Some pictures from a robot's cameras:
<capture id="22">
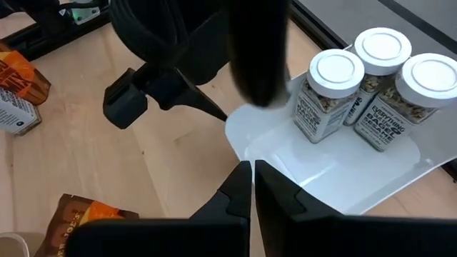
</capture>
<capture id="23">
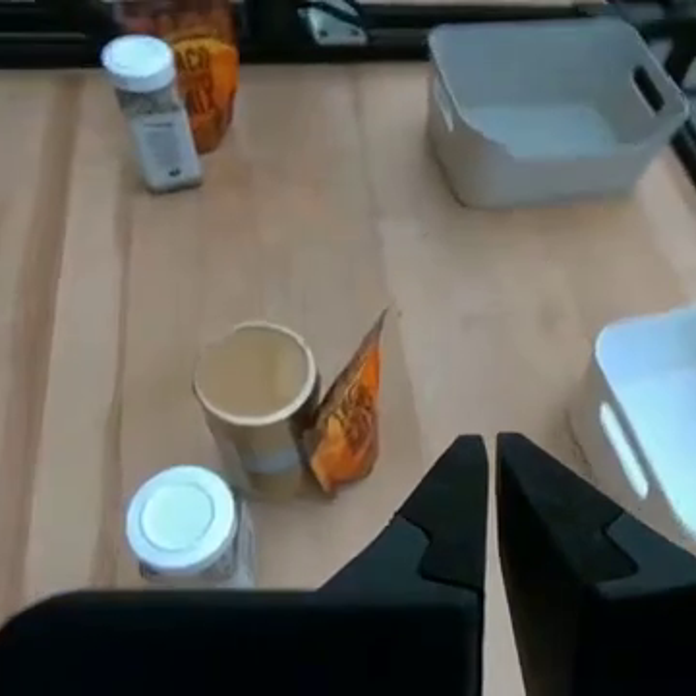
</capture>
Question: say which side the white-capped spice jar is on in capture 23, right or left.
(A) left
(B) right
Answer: A

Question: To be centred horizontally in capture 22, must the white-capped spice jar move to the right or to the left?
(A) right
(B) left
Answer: B

